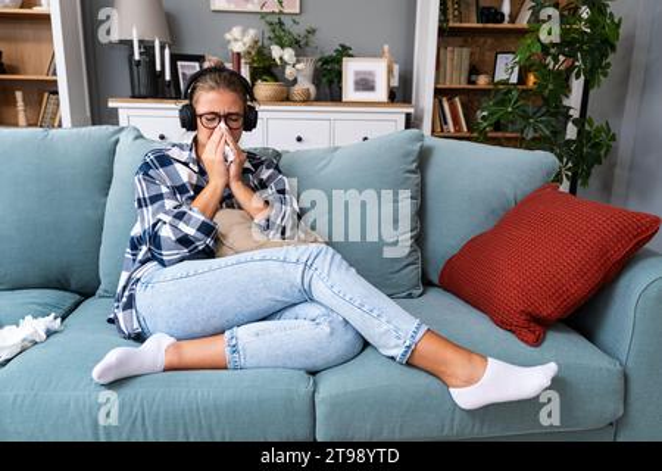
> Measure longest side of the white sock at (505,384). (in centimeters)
25 cm
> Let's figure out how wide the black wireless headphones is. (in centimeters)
19 cm
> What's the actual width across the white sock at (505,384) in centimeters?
10 cm
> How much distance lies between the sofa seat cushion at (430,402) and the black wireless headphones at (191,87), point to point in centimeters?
108 cm
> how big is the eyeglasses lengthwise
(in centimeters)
13 cm
